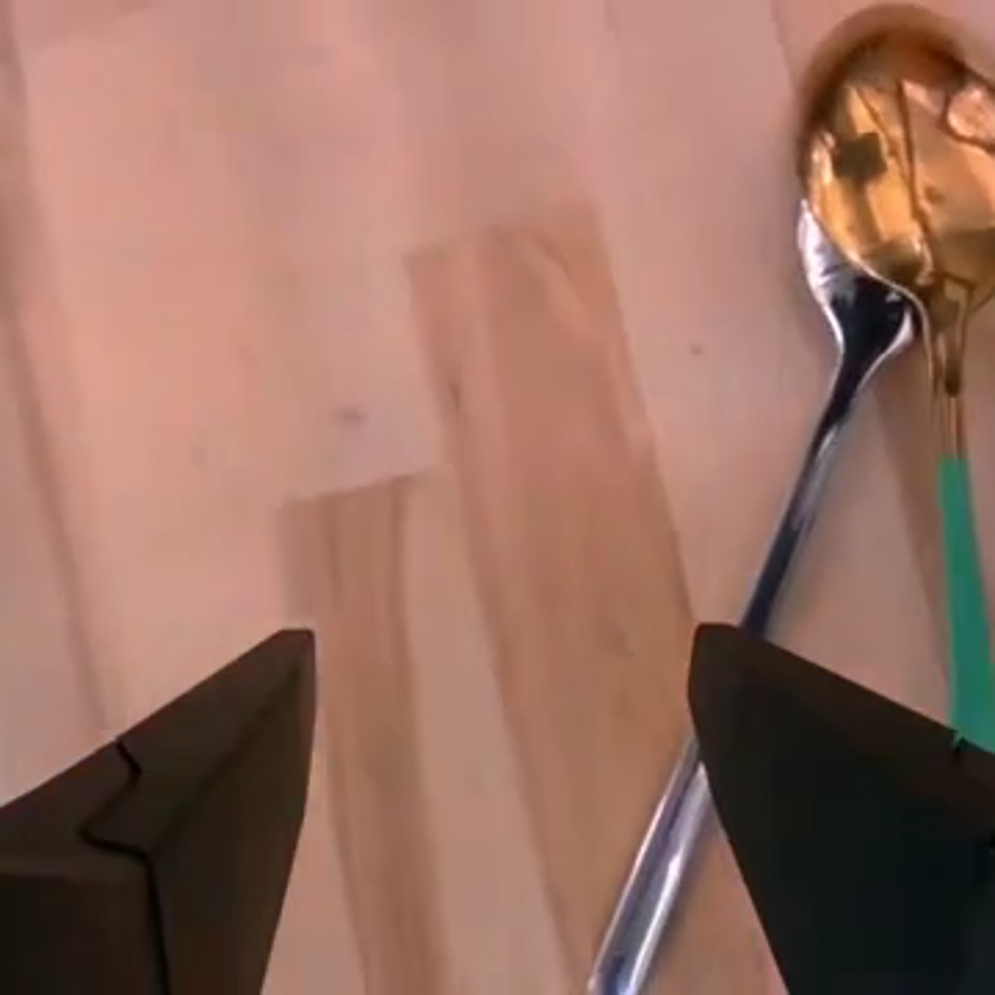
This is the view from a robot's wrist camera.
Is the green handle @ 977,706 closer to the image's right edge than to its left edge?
yes

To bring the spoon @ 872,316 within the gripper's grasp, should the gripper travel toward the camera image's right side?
yes

